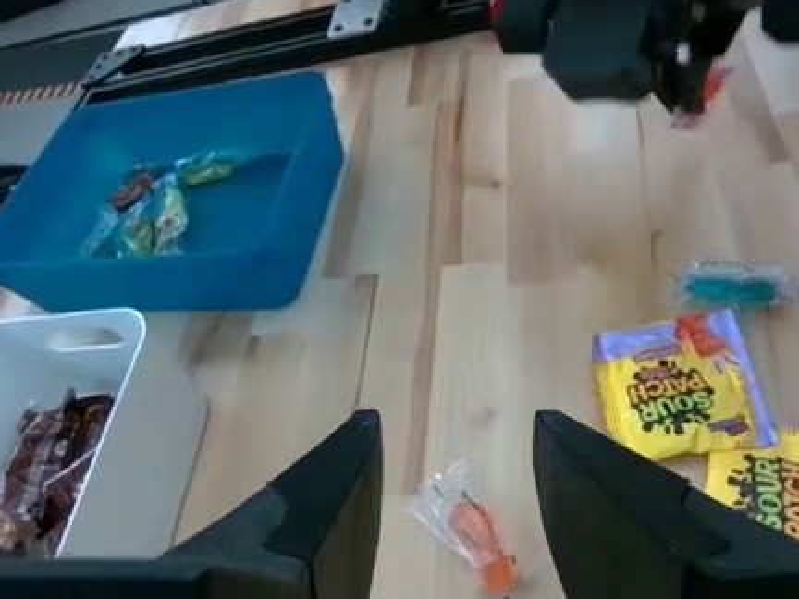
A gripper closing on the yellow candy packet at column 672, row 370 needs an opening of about 3.0 inches.
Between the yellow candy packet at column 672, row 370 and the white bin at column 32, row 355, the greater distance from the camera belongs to the white bin.
